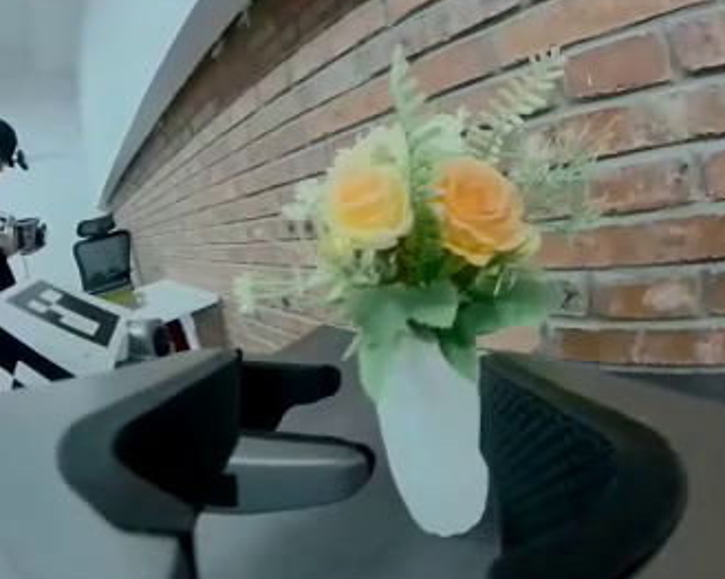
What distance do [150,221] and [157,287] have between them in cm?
40.1

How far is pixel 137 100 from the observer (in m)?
0.79

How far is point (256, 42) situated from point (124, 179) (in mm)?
2025

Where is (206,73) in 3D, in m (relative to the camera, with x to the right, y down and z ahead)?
(-0.432, -0.562, 0.715)

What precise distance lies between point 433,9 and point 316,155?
0.32 m

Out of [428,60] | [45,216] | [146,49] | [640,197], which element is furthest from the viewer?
[45,216]

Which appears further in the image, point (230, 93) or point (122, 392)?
point (230, 93)

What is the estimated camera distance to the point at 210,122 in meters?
0.78

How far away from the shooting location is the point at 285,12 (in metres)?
0.46

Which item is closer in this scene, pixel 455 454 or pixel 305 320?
pixel 455 454

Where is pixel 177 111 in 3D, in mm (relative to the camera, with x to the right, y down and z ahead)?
(-644, -578, 928)

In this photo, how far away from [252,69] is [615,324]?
30.39 inches

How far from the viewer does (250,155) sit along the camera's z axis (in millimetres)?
698

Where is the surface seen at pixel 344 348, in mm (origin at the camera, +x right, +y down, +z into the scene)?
(-31, 106, 603)

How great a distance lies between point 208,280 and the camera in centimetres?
118.6

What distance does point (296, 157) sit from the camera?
1.932 feet

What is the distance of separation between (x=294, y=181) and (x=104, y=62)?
1483 millimetres

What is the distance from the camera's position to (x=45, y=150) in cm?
253.3

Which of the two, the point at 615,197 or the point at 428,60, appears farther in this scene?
the point at 428,60

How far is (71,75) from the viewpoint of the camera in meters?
2.50

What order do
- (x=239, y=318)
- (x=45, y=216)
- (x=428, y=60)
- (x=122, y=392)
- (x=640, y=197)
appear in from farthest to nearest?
(x=45, y=216) → (x=239, y=318) → (x=428, y=60) → (x=640, y=197) → (x=122, y=392)

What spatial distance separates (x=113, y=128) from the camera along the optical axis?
1.21 meters

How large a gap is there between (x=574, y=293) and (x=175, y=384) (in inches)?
15.89
